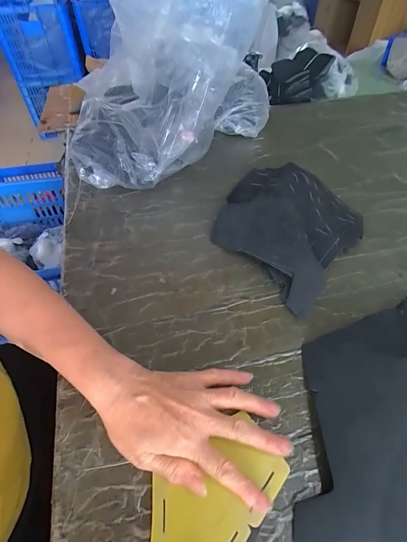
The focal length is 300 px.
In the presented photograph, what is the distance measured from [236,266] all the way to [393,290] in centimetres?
20.9

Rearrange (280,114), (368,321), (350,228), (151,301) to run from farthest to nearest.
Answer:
(280,114), (350,228), (151,301), (368,321)

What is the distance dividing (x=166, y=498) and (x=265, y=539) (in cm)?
8.2

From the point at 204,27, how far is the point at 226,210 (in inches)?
11.17

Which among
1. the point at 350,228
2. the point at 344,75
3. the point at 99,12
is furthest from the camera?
the point at 99,12

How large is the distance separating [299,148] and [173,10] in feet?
1.13

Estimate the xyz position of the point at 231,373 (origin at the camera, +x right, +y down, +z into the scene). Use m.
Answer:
(0.027, 0.102, 0.294)

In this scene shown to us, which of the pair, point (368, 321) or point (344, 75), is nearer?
point (368, 321)

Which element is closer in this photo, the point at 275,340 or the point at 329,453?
the point at 329,453

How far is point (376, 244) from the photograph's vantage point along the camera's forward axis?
0.44m

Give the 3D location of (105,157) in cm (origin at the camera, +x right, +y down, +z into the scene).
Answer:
(-16.7, -19.4, 50.5)

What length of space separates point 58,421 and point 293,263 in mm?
322

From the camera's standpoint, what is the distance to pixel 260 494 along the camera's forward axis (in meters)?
0.24

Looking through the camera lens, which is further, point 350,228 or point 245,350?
point 350,228

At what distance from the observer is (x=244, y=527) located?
0.765ft

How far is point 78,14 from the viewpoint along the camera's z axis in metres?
1.83

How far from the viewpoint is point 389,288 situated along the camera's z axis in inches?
15.49

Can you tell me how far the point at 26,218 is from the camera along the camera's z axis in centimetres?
94.7

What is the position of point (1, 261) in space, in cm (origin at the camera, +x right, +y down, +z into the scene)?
(-21.2, -1.0, 31.0)

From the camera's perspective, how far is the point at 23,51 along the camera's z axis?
5.954 feet

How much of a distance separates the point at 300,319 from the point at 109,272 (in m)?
0.26

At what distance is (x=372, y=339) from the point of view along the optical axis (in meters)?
0.31

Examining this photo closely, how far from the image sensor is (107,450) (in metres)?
0.27
